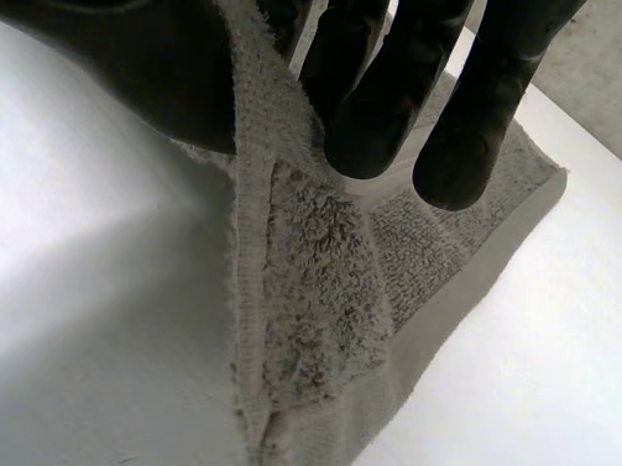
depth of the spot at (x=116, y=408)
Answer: 13.6 cm.
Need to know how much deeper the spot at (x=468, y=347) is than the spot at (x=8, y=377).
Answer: 9.5 cm.
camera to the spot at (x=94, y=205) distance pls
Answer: 16.9 cm.
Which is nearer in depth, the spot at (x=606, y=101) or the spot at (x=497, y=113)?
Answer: The spot at (x=497, y=113).
